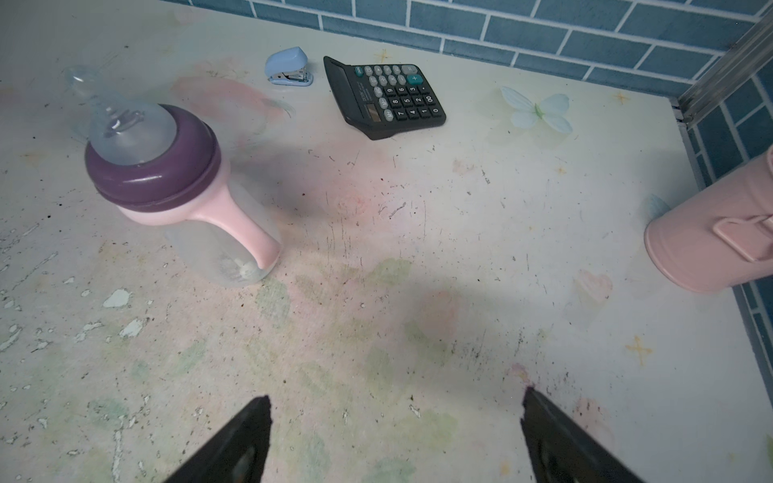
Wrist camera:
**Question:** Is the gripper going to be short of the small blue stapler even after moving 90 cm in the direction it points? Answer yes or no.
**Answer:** no

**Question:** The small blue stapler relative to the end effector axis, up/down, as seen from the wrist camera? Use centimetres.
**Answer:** Approximately 13.6 cm up.

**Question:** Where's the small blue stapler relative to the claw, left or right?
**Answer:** Left, I think.

